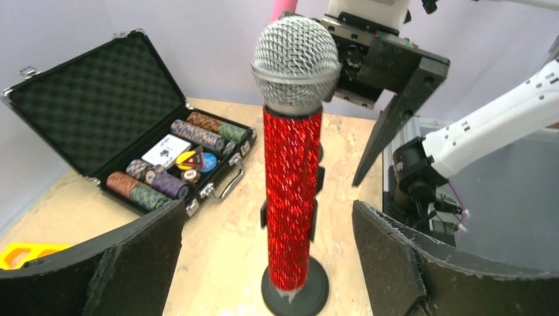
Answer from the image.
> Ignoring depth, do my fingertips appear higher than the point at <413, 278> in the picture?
yes
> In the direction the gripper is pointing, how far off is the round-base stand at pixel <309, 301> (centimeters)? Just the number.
4.7
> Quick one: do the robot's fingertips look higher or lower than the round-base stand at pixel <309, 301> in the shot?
higher
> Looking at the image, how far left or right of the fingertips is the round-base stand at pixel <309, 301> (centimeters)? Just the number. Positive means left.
-4.8
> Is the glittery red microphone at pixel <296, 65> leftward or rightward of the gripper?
right
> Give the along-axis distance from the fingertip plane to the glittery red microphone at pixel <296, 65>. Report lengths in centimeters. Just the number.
5.8
